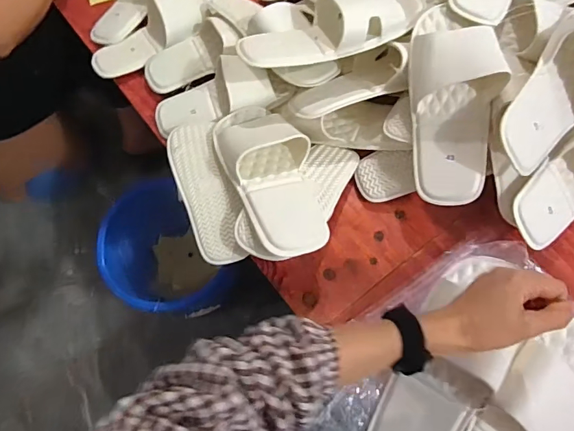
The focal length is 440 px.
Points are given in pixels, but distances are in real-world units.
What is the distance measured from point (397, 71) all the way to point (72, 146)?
2.948 ft

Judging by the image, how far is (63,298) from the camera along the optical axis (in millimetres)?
1129

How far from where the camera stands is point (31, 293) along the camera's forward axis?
115.1 centimetres

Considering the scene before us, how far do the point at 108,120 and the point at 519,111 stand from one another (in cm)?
102.3

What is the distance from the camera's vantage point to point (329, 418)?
523mm

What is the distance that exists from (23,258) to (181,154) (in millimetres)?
805

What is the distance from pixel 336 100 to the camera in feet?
2.02

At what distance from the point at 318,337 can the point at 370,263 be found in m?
0.27

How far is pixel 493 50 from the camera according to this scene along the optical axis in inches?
21.03

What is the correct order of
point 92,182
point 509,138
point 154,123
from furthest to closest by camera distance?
1. point 92,182
2. point 154,123
3. point 509,138

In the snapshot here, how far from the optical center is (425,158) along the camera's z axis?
1.875ft

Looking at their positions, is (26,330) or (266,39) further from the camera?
(26,330)

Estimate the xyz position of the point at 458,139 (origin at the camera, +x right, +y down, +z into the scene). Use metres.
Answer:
(0.224, -0.099, 0.566)

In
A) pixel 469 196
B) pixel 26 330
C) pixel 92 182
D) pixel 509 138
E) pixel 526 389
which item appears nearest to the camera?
pixel 526 389

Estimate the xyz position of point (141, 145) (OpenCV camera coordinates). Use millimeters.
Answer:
(-383, -184, 1165)

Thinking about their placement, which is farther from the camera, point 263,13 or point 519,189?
point 263,13

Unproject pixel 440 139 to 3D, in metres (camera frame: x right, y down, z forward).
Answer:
(0.201, -0.099, 0.570)

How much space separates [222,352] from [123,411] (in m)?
0.08

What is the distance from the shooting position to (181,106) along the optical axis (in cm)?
71.3

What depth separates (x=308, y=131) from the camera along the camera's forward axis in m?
0.66

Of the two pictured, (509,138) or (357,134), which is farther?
(357,134)

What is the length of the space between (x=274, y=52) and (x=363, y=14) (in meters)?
0.13

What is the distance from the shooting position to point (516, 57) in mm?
573
